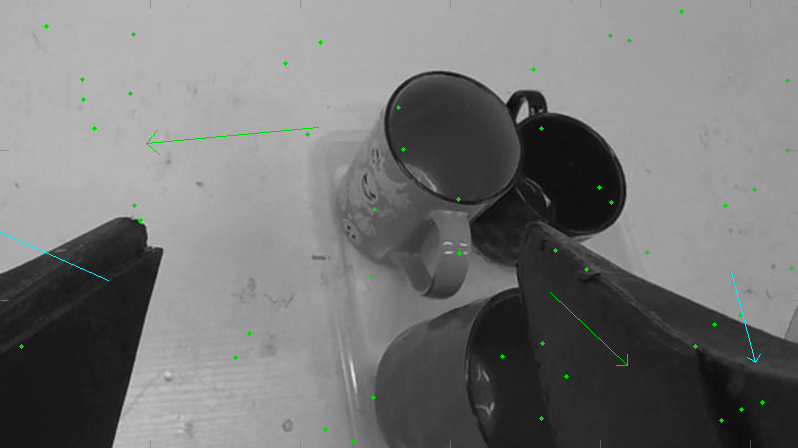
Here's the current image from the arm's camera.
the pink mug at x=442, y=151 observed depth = 45 cm.
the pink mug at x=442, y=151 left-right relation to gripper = Right.
